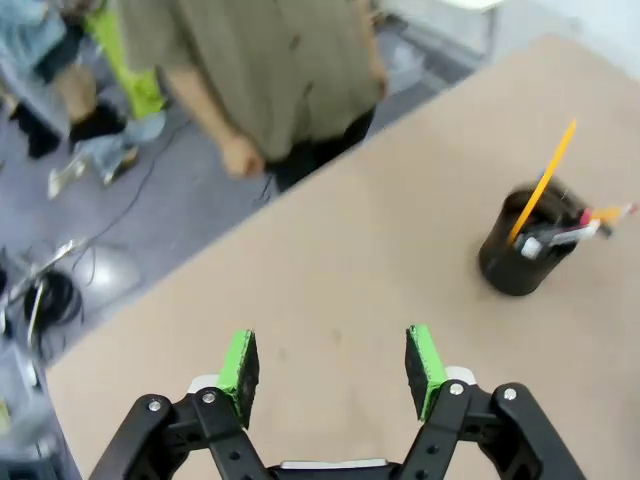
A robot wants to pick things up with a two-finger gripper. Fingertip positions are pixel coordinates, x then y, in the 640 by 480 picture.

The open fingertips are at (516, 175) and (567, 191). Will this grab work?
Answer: Yes

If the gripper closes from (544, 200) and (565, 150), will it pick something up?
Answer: No

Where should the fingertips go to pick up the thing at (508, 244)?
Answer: [[534, 173], [586, 248]]

